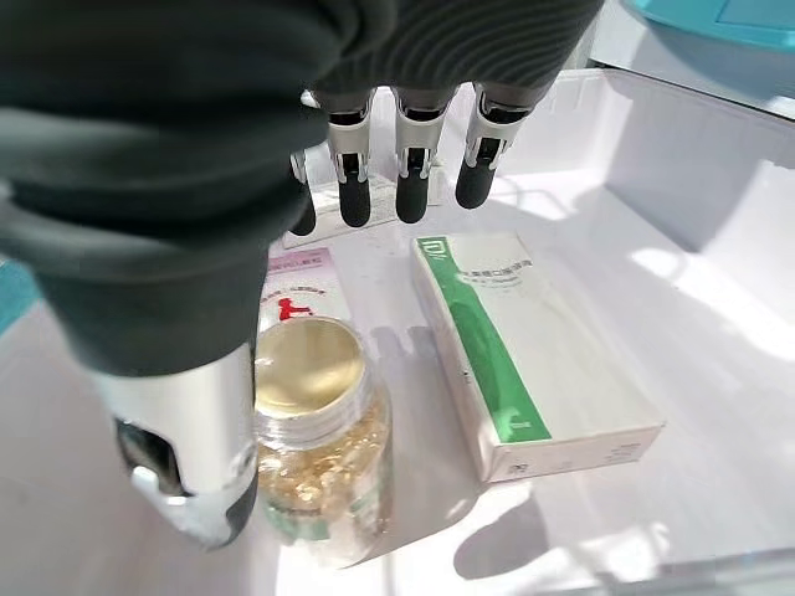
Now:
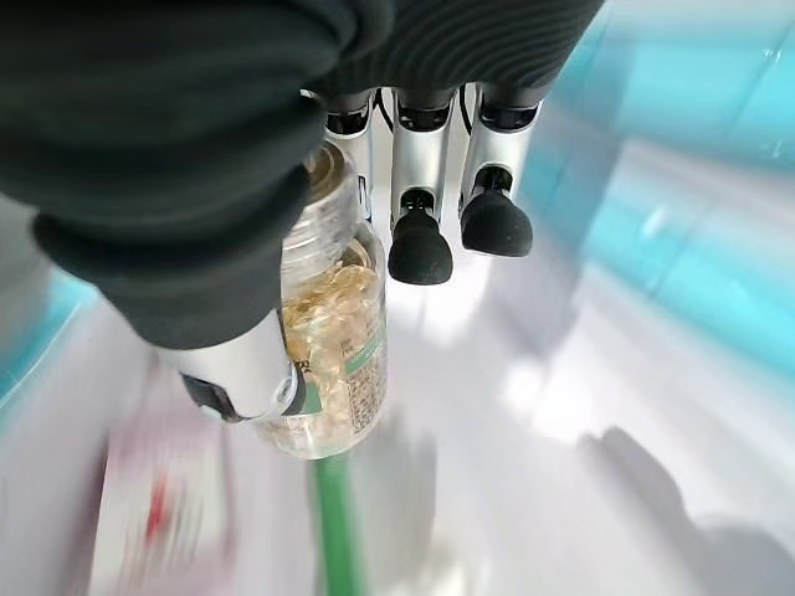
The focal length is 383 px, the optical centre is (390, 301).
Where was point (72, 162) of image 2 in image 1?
on the gripper
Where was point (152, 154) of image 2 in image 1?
on the gripper
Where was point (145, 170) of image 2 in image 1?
on the gripper
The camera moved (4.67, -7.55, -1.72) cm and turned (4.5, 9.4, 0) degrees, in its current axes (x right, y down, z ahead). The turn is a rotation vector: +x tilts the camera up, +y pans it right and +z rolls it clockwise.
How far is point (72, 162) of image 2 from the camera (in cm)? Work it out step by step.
Same point in image 1: it moves with the camera, so can't triangulate
Depth ≈ 3.9 cm
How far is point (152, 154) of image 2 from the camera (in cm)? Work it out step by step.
Same point in image 1: it moves with the camera, so can't triangulate
Depth ≈ 3.9 cm
